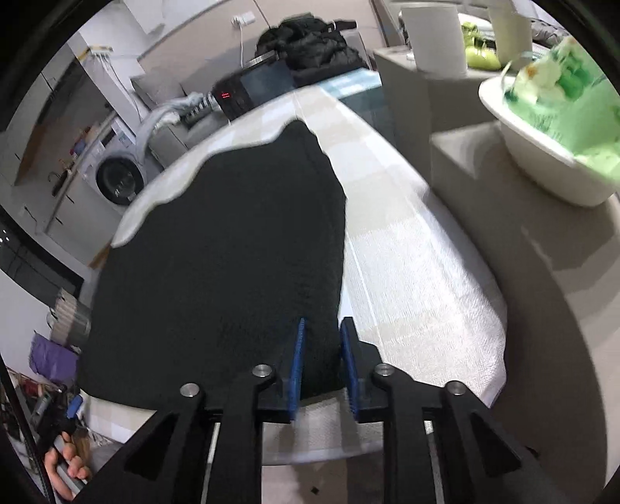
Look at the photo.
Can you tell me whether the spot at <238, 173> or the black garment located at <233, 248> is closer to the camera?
The closer one is the black garment located at <233, 248>.
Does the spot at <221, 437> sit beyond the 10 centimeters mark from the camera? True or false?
False
